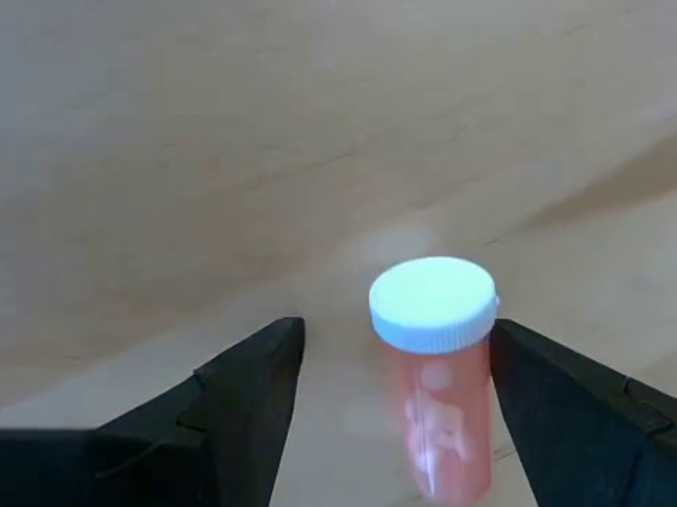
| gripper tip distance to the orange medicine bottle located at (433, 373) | 1.1 centimeters |
